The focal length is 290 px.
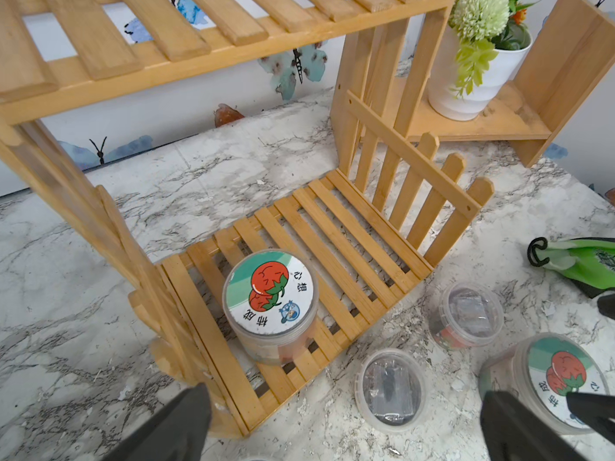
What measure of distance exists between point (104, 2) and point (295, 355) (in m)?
0.281

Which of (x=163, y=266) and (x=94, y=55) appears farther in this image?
(x=163, y=266)

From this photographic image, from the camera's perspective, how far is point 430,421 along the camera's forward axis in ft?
0.990

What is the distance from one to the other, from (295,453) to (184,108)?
490 millimetres

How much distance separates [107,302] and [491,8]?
0.555 m

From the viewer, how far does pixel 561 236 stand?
1.450ft

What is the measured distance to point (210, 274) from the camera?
1.214 ft

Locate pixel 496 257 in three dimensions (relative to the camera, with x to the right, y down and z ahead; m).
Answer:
(0.291, 0.039, 0.415)

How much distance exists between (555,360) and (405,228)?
243mm

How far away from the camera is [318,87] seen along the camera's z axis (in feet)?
2.055

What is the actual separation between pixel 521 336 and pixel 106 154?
0.650 metres

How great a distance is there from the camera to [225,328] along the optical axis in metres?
0.351

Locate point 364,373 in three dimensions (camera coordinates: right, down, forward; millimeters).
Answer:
(54, 125, 267)

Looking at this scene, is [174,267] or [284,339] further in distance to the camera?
[174,267]

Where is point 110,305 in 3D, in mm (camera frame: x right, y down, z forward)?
(-221, 81, 366)

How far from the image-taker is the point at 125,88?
0.139 meters

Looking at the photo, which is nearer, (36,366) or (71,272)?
(36,366)

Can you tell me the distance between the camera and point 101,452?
29.1 cm

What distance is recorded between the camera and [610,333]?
35.6 cm

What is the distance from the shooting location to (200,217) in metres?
0.437

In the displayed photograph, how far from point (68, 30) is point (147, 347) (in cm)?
29.1

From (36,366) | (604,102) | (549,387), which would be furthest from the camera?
(604,102)

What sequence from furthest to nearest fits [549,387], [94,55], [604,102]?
1. [604,102]
2. [549,387]
3. [94,55]
